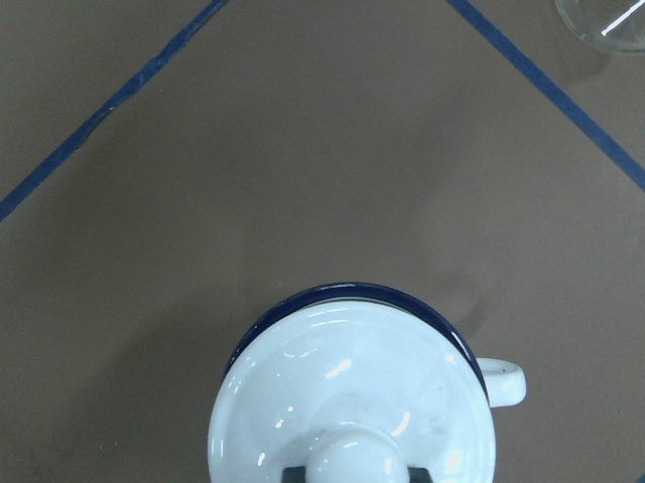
Prompt: The point at (277, 180) closer than the white lid at (333, 387)? Return a boolean.
Response: false

